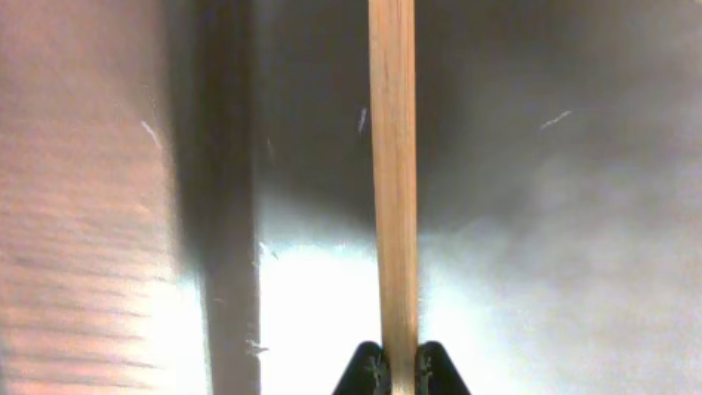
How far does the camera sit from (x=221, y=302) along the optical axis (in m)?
0.130

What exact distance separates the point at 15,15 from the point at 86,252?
0.056m

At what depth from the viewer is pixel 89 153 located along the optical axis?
4.70 inches

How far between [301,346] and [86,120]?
0.255 feet

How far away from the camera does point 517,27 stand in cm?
10.8

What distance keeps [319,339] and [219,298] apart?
29 mm

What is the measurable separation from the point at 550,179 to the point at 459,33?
0.043 m

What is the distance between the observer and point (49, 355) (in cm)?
13.5

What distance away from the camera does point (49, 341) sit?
0.134 meters

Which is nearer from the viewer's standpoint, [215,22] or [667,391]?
[215,22]

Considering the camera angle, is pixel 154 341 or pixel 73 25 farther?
pixel 154 341

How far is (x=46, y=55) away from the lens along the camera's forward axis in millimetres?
113

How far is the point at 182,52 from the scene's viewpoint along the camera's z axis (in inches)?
4.40

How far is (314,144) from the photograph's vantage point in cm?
11.7

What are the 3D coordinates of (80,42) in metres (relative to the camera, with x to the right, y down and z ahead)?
(-0.060, -0.035, 0.112)

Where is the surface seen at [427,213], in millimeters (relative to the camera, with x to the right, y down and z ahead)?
(20, 4, 122)

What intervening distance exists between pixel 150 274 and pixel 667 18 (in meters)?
0.142

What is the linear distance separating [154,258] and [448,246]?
0.075 meters

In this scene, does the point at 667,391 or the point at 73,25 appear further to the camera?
the point at 667,391

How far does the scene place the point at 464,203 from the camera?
4.76 inches

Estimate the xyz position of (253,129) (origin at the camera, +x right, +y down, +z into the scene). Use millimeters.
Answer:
(-23, -16, 117)
